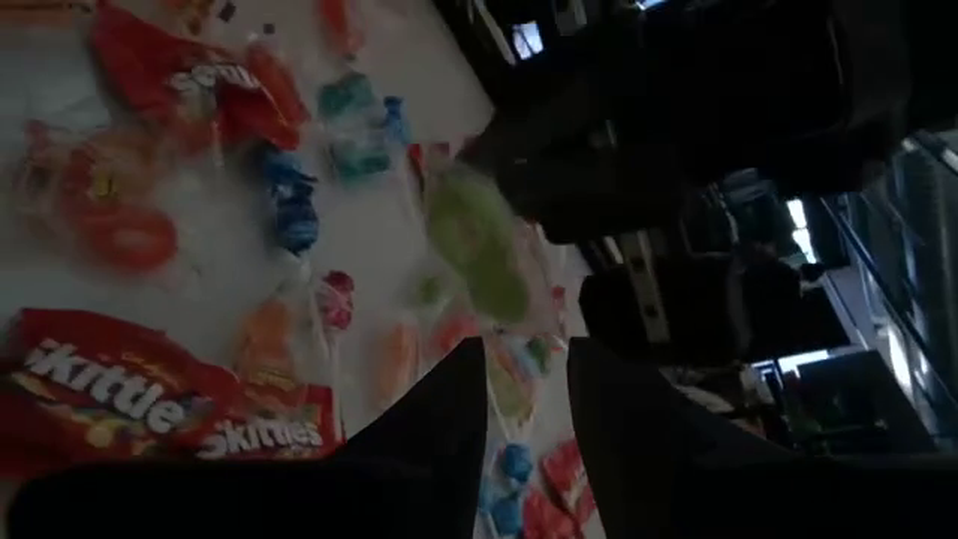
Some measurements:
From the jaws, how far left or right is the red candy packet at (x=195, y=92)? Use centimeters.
Left 12.8 cm.

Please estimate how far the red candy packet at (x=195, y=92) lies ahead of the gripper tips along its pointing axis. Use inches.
4.5 in.

